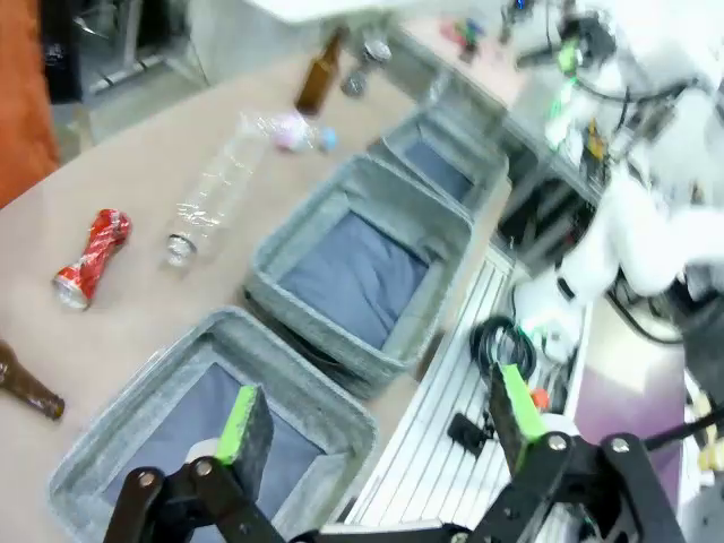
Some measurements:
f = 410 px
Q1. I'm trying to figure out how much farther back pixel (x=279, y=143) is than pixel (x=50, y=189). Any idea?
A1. Something like 9 inches.

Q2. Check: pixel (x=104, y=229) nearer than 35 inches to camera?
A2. Yep

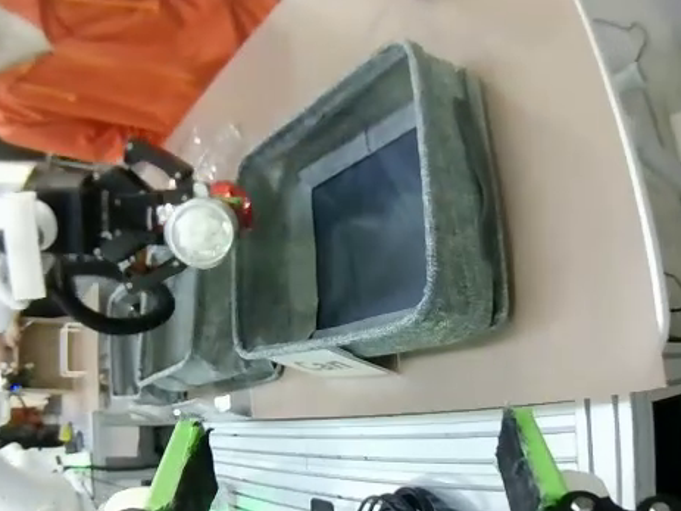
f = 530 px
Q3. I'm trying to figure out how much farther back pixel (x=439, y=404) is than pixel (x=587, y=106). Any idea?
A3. Something like 3 inches.

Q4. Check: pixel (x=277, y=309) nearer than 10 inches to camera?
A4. Nope

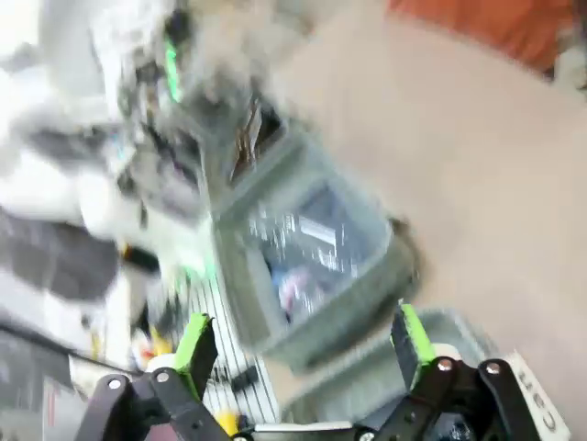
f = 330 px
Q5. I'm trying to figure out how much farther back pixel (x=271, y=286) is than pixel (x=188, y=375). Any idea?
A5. Something like 16 inches.

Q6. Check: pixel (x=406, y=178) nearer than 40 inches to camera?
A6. Yep

